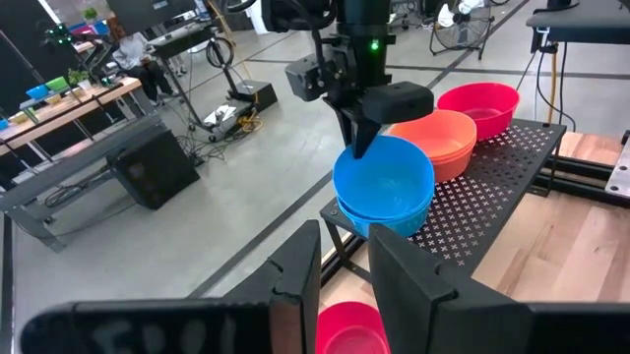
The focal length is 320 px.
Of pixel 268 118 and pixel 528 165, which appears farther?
pixel 268 118

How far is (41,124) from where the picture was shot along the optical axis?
222.0 centimetres

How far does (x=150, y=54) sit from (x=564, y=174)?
328.1 centimetres

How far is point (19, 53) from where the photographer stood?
3063 millimetres

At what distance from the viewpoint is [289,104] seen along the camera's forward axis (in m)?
3.336

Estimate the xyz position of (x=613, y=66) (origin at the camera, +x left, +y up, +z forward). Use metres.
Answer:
(-2.119, 0.813, 2.262)

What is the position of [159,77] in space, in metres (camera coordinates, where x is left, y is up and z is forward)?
(1.684, 1.097, 3.379)

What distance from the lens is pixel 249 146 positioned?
2901 millimetres

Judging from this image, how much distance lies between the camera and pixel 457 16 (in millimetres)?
2968

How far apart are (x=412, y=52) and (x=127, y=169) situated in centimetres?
296.4

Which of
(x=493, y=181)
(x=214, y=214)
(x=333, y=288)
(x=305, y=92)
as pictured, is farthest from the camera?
(x=214, y=214)

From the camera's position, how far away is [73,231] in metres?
2.628

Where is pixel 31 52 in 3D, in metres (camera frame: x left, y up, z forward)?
(2.823, 1.258, 3.120)

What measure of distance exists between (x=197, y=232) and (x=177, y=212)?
0.363 metres

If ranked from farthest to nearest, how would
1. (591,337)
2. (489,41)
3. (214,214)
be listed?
(489,41), (214,214), (591,337)

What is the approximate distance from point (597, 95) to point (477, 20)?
1.288 meters

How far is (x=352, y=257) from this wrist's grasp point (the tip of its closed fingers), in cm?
46.6

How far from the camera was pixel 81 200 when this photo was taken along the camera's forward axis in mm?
3039

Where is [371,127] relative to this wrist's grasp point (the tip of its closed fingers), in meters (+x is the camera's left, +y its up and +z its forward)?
(-0.053, 0.081, 0.264)

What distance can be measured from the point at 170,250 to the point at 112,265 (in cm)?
43.5

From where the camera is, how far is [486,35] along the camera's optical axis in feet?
9.803

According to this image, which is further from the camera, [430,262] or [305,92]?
[305,92]

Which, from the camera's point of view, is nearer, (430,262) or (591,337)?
(591,337)

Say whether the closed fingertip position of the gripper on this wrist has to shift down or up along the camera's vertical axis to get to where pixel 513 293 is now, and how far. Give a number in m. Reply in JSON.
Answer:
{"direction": "down", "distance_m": 0.137}

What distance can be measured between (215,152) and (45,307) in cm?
164.1

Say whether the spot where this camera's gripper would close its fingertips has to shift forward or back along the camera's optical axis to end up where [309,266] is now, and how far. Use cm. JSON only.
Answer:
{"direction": "back", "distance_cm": 3.7}

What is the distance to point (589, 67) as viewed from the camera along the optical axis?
7.690 feet
